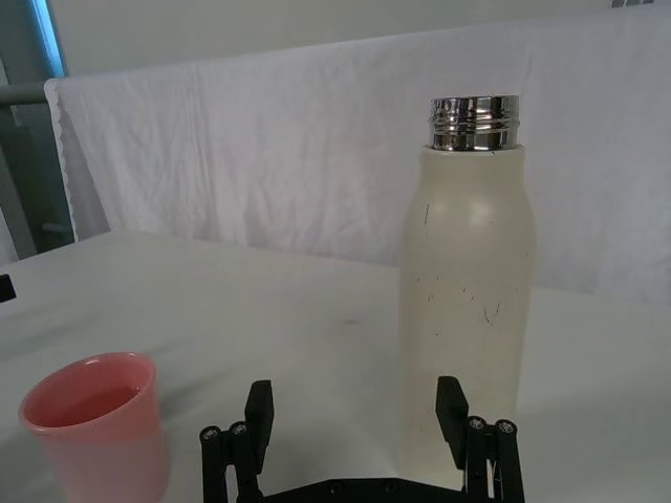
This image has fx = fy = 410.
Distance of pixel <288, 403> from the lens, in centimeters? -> 33.7cm
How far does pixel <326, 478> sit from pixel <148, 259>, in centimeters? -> 56.4cm
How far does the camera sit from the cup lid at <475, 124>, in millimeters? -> 158mm
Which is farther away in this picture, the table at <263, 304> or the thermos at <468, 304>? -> The table
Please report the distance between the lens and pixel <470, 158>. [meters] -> 0.159m
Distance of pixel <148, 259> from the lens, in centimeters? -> 70.9cm
